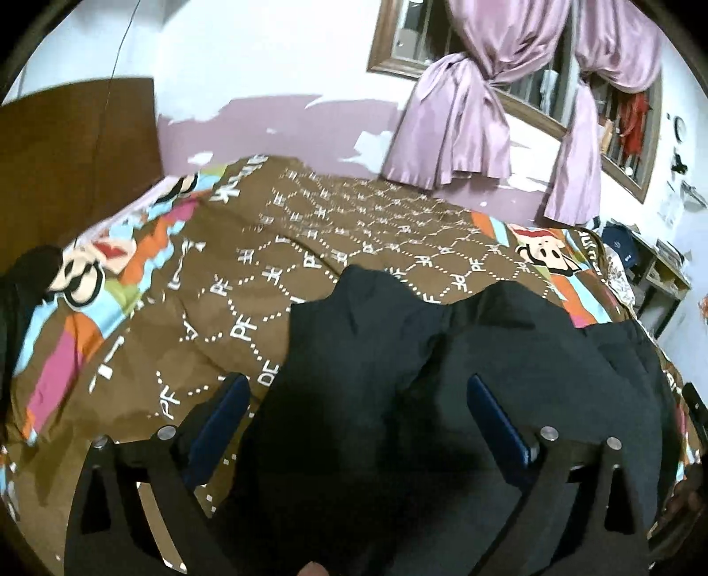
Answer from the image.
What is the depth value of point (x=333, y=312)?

20 centimeters

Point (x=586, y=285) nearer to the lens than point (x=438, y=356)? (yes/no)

no

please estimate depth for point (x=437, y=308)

22 centimeters

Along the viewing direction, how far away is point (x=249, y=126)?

83 centimeters

